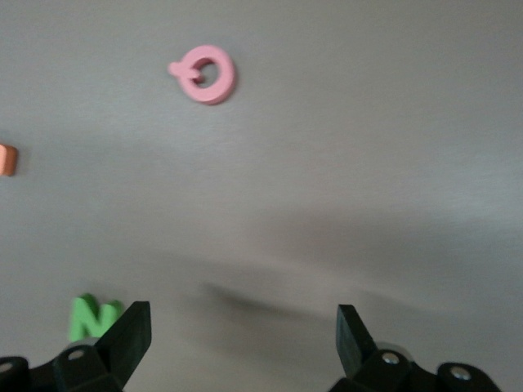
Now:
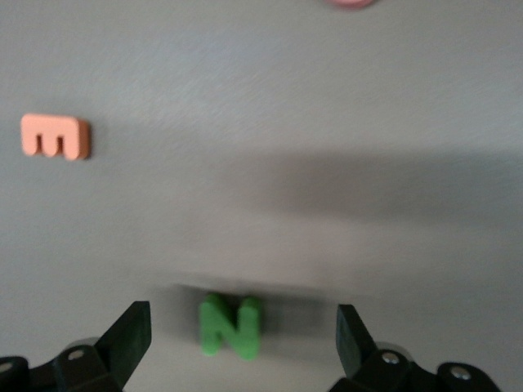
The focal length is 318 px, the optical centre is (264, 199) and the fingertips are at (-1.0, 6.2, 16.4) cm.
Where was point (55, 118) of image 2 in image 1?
out of view
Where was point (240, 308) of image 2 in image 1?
[103, 305]
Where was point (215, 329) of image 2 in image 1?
[81, 320]
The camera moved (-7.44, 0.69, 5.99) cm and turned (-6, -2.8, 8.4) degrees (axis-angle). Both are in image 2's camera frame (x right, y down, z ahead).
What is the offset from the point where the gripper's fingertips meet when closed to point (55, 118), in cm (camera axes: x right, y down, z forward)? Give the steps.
Match in image 1: out of view, so can't triangulate
Depth ≈ 15.5 cm
Right of the camera = (x − centre x) × depth ÷ focal length = (55 − 264) × 15.5 ÷ 318 = -10.2 cm
Down from the camera = (y − centre y) × depth ÷ focal length = (118 − 199) × 15.5 ÷ 318 = -3.9 cm
From the fingertips = (right, down, depth) − fingertips = (-10.2, -3.9, 15.5) − (-1.0, 6.2, 16.4) = (-9.2, -10.1, -0.9) cm
Would closing now pinch that exact spot? no
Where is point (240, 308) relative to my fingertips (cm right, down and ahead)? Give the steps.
Match in image 1: (103, 305)
Lens distortion: small
Without the rotation = (103, 305) rotated by (6, 2.8, -8.4) degrees = (140, 287)
Parallax in x = 140 − 240 = -100 px
Pixels from centre = 140 − 264 = -124 px
Depth = (focal length × move right − pixels from centre × move ahead) ÷ parallax = (318 × (-7.44) − (-124) × 5.99) ÷ (-100) = (-2365.92 − (-742.76)) ÷ (-100) = -1623.16 ÷ (-100) = 16.2 cm
Right of the camera = (x − centre x) × depth ÷ focal length = (240 − 264) × 16.2 ÷ 318 = -1.2 cm
Down from the camera = (y − centre y) × depth ÷ focal length = (308 − 199) × 16.2 ÷ 318 = 5.6 cm
From the fingertips = (right, down, depth) − fingertips = (-1.2, 5.6, 16.2) − (-1.0, 6.2, 16.4) = (-0.2, -0.6, -0.2) cm
Would closing now pinch that exact spot? yes
